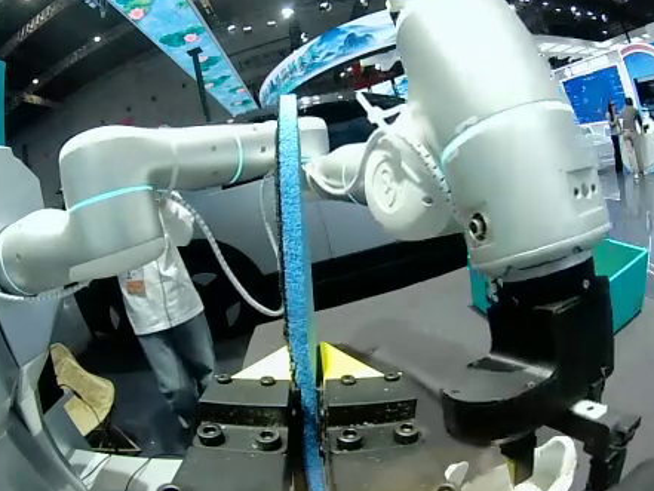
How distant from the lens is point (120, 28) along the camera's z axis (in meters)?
3.957

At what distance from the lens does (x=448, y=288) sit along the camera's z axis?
907 millimetres

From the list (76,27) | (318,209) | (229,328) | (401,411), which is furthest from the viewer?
(76,27)

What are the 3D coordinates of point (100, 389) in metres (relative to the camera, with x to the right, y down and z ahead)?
(-1.219, 0.810, 1.257)

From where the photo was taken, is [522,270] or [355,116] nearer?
[522,270]

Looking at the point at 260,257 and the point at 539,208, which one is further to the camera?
the point at 260,257

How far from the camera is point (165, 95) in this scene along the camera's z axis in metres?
5.364

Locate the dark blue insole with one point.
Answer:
[294,218]

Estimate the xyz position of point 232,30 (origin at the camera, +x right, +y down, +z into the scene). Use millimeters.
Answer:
(-1964, -4577, 5347)

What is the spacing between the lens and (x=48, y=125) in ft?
15.024

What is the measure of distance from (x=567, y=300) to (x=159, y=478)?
3.097 feet

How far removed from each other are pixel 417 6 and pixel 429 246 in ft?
9.056

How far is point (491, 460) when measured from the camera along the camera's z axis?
12.46 inches

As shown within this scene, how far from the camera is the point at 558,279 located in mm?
127

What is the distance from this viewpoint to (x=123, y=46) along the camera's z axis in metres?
4.419

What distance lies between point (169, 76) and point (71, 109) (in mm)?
2466

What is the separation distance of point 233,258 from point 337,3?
6021 millimetres

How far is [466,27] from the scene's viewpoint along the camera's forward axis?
0.434ft
